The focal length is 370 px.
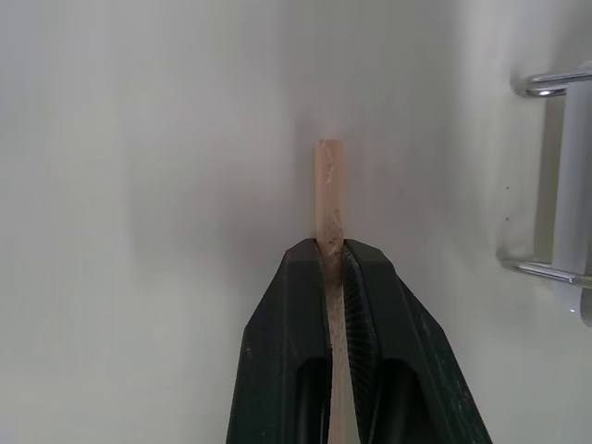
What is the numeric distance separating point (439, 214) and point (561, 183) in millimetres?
32

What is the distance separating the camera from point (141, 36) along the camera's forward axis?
0.299ft

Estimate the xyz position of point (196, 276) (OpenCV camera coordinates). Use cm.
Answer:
(-2.7, 1.5, 9.8)

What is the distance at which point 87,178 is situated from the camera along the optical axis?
0.305 feet

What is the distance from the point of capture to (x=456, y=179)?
10.5 cm

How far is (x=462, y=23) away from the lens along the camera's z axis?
10.3cm

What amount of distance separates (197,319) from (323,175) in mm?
52

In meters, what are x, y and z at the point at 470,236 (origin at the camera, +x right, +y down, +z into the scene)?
(0.052, 0.004, 0.108)

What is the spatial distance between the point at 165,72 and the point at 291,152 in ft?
0.125

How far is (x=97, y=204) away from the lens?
9.4cm

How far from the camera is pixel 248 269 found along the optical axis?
100mm

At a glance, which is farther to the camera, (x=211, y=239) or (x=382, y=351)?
(x=211, y=239)

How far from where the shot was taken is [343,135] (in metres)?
0.101

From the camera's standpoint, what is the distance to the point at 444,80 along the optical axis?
0.101 metres

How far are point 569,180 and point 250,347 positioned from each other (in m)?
0.092

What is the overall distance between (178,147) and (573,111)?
10.3 cm

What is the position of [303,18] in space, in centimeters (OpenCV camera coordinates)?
(0.2, -5.3, 9.5)

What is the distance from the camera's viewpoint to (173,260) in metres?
0.098

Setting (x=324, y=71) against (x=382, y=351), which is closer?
(x=382, y=351)

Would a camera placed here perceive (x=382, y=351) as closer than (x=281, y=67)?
Yes
